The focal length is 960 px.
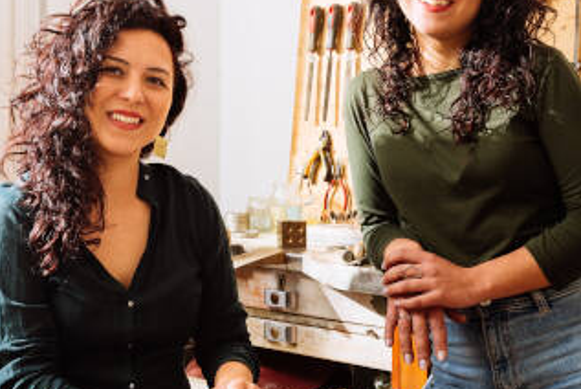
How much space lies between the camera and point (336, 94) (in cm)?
259

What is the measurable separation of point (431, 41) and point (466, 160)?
22 centimetres

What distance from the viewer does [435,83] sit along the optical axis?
1.54 metres

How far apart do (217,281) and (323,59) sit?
1247 millimetres

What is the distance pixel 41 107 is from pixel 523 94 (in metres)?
0.71

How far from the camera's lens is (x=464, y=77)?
149cm

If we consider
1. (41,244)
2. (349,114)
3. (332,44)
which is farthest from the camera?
(332,44)

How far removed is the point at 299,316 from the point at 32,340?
95 cm

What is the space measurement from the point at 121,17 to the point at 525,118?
2.03 ft

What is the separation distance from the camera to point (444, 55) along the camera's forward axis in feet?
5.12

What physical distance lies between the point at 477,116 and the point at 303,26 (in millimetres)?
1328

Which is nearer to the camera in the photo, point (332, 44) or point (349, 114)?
point (349, 114)

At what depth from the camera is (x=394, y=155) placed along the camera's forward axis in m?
1.54

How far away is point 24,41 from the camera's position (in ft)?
8.40

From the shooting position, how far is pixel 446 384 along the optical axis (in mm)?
1570

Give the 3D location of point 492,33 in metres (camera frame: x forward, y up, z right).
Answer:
(1.50, 0.25, 0.31)

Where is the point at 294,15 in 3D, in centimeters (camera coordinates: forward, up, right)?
(280, 52, 1)

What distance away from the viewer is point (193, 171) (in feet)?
9.83

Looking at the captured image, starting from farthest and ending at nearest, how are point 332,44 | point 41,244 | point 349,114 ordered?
1. point 332,44
2. point 349,114
3. point 41,244

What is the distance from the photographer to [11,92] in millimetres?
2543

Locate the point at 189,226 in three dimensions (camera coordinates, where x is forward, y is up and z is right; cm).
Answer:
(150, -5, -16)

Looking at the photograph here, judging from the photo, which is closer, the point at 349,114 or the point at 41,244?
the point at 41,244
